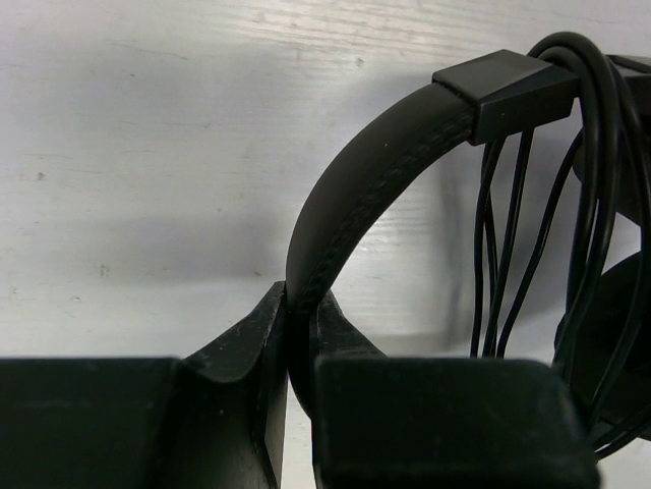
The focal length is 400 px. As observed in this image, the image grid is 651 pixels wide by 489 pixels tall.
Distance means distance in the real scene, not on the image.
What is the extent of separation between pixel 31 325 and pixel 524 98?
21.0 centimetres

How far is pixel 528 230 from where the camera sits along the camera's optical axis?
7.78 inches

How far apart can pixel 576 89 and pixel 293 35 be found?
3.91 inches

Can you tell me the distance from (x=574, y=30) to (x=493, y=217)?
0.270 ft

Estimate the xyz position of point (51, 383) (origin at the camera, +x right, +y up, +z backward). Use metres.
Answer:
(-0.022, -0.011, -0.032)

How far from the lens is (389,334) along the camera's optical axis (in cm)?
21.0

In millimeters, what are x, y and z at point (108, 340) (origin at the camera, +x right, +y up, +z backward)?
(-99, -44, -188)

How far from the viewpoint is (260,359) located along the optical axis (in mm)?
78

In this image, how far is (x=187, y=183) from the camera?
0.541 ft

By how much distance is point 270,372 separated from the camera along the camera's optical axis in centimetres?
8.0

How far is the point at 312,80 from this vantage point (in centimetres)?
15.6

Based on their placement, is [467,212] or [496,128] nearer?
[496,128]

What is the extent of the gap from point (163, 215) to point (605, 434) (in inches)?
7.86

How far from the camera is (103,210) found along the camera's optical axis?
0.538 feet

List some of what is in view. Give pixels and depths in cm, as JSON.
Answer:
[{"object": "headband", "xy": [378, 174], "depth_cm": 9.4}]

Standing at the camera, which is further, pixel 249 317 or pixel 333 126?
pixel 333 126

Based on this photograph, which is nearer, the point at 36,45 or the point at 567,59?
the point at 567,59

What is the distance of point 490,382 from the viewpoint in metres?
0.03
